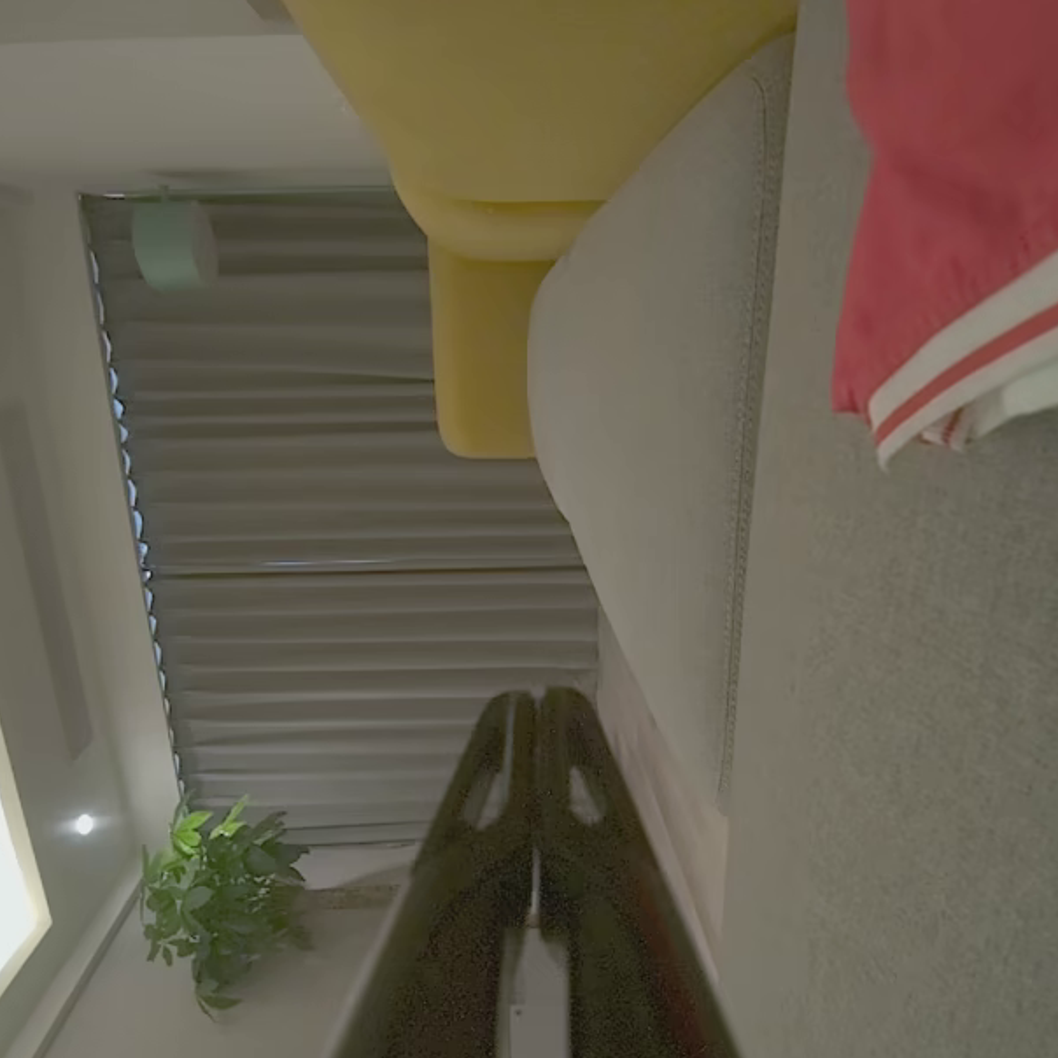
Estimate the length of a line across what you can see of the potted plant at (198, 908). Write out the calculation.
True size ≈ 62.6 cm
Edges: (140, 912), (298, 903)
Apparent size = √((298 − 140)² + (912 − 903)²) = 158 px
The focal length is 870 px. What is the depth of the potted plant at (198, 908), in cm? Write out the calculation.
Distance from the camera = focal length × true size ÷ apparent size = 870 × 62.6 ÷ 158 = 344.7 cm
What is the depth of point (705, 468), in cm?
60.8
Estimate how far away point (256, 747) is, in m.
4.132
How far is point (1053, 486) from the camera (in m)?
0.180
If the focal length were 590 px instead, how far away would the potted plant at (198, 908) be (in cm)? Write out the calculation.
Distance from the camera = focal length × true size ÷ apparent size = 590 × 62.6 ÷ 158 = 233.8 cm
